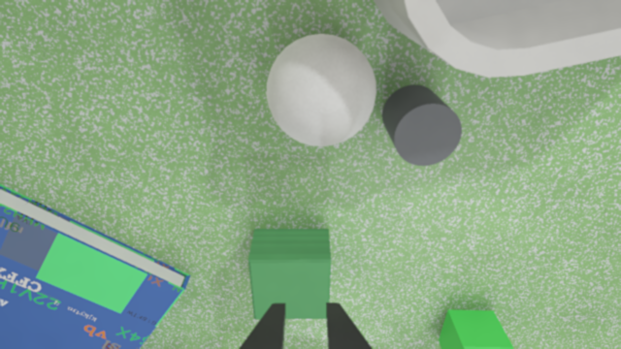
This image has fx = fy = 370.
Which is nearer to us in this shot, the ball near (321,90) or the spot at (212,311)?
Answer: The ball near (321,90) is the nearer one.
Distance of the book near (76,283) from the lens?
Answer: It's roughly 192 mm from the lens.
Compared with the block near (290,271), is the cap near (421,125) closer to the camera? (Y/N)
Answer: Y
